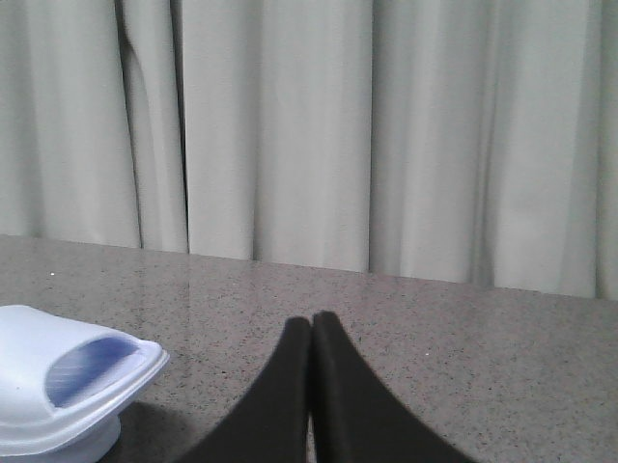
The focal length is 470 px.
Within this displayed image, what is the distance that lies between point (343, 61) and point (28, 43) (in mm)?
460

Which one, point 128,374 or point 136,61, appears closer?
point 128,374

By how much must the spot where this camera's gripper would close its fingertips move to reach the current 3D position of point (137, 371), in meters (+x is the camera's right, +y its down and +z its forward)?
(-0.095, 0.050, 0.140)

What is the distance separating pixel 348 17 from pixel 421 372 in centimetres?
41.6

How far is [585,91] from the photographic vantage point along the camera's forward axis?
1.833ft

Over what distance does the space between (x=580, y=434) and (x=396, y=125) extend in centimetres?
40.0

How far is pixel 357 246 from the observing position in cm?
65.0

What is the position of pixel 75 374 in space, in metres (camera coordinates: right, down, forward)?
(-0.138, 0.089, 0.277)

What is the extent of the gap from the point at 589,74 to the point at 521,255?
0.230 meters

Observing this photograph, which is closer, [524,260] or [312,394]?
[312,394]

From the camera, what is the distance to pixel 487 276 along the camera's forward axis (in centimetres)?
64.7

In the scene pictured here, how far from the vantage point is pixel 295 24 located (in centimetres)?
61.9

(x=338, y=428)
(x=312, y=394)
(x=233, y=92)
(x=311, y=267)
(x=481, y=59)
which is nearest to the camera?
(x=338, y=428)

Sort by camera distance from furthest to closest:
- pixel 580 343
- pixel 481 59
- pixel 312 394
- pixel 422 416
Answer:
pixel 481 59
pixel 580 343
pixel 422 416
pixel 312 394

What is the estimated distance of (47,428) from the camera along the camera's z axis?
9.34 inches

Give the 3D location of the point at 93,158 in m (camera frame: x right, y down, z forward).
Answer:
(-0.316, -0.090, 0.685)

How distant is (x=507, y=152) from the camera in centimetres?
60.1

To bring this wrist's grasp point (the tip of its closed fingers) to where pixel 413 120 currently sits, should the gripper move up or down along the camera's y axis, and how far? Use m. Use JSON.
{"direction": "up", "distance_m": 0.162}

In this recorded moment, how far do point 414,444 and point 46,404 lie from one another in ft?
0.774

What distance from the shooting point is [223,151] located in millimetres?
642

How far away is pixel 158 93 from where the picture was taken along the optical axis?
2.089 ft

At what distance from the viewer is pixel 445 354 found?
460 millimetres

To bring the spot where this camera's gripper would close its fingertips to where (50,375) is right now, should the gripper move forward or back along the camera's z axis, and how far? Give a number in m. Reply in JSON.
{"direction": "forward", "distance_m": 0.140}

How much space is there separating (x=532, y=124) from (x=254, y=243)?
1.319ft

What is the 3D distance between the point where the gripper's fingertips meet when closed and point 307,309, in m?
0.427

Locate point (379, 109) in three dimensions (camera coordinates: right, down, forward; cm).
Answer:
(8.9, -14.8, 62.3)

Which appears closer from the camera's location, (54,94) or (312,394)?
(312,394)
